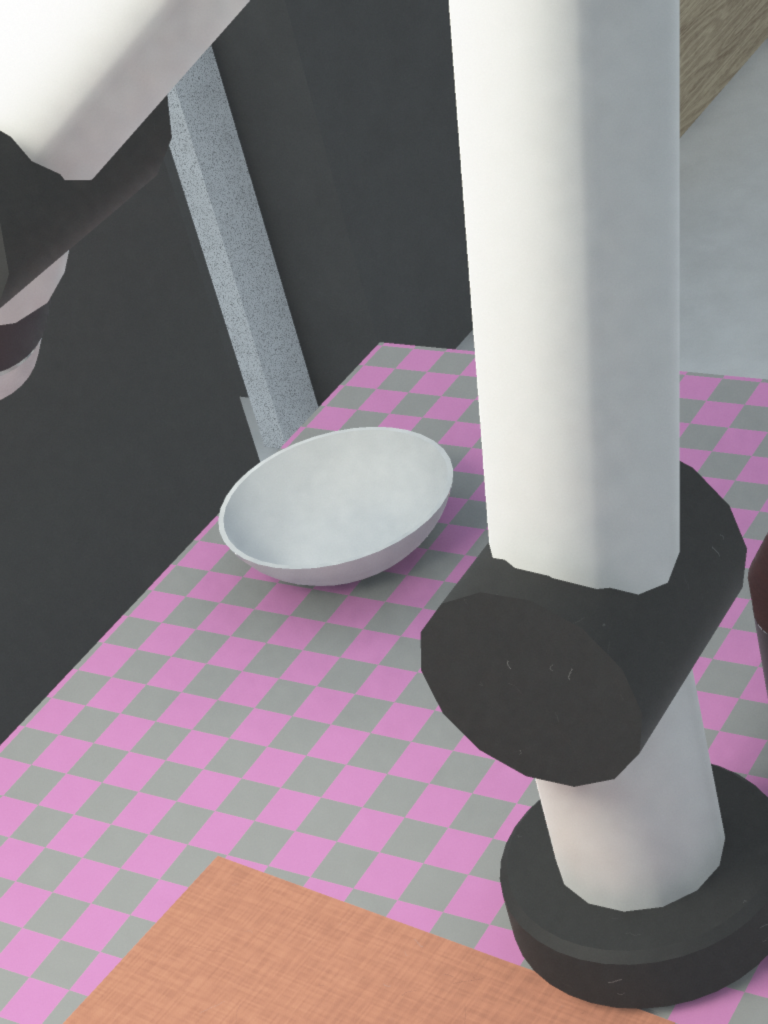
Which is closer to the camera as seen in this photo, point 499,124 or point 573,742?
point 499,124

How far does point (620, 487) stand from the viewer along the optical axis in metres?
0.750

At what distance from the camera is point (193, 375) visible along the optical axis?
147.7 cm

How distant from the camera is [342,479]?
1.245 m

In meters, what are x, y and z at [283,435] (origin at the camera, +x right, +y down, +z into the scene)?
(-0.120, -0.092, 2.489)

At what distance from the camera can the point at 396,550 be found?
1.142 metres

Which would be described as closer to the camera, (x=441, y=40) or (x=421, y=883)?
(x=421, y=883)

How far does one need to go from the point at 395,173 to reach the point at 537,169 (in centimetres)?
179.4

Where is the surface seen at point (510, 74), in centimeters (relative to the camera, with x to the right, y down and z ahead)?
(4.0, -13.7, 65.0)

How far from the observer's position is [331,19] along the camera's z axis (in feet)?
7.515

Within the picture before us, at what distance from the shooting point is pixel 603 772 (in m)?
0.804

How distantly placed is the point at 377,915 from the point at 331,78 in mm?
1503

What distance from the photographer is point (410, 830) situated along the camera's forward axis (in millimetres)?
1001

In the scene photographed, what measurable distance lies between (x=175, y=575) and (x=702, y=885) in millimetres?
451

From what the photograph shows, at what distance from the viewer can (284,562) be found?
47.35 inches

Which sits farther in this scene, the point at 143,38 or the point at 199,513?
the point at 199,513

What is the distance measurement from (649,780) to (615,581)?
0.104 m
